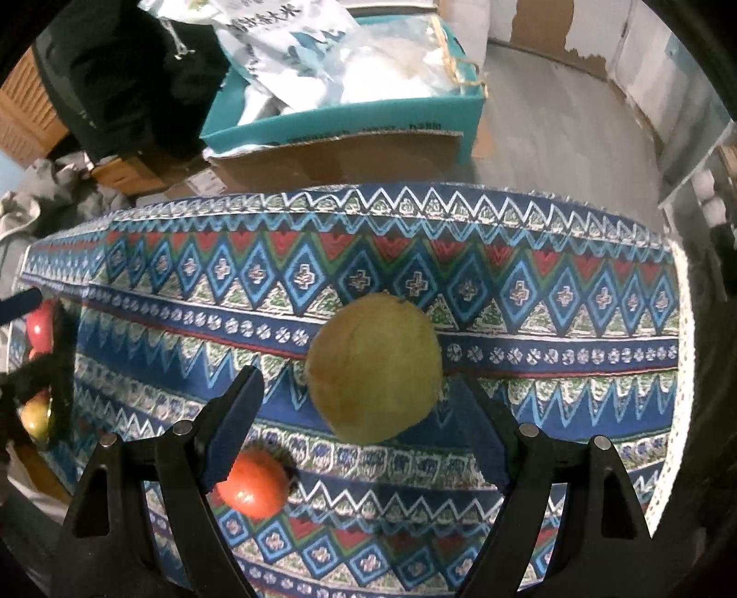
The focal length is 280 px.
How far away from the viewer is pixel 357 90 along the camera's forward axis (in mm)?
272

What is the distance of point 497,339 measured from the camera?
16.5cm

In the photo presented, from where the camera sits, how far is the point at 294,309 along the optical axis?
0.190 m

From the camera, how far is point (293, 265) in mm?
186

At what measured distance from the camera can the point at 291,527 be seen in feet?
0.501

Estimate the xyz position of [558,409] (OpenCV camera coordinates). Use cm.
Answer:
(13.6, 7.6, 14.6)

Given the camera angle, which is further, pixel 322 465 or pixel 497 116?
pixel 497 116

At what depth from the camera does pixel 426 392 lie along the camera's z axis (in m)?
0.119

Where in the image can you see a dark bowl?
(55, 368)

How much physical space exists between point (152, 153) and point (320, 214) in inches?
31.31

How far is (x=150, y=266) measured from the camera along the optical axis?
0.692ft

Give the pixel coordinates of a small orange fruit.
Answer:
(252, 481)

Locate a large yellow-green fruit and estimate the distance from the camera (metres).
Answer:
[374,366], 0.117 metres

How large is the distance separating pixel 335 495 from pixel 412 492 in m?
0.052

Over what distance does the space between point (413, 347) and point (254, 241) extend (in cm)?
13.6

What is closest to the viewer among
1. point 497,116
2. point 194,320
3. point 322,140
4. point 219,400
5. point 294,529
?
point 219,400

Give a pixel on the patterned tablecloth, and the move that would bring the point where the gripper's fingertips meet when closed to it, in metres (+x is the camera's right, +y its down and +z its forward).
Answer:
(415, 258), offset (0.036, -0.061, 0.048)

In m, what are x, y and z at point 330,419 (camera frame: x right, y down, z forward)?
(-0.013, 0.058, 0.127)

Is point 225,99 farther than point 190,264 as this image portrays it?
Yes

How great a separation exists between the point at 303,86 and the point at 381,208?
0.262 m

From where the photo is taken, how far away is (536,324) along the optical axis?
16.1 cm
